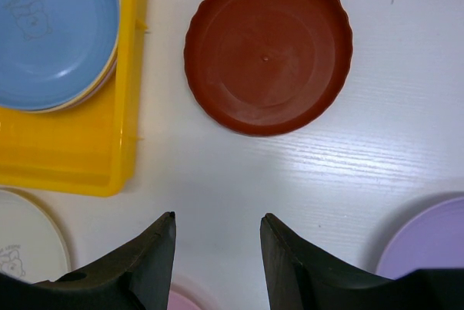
- the purple plate at (428, 242) left/right of gripper: right
- TCP advance needed to reach the dark red plate at (268, 52): 230 mm
- forward gap from the jaw tips along the gripper's axis to the purple plate at (428, 242): 65 mm
- the yellow plastic bin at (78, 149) lateral offset from jaws: left by 170 mm
- forward end effector travel left to the yellow plastic bin: 180 mm
- TCP lateral offset to the dark red plate at (268, 52): right by 53 mm
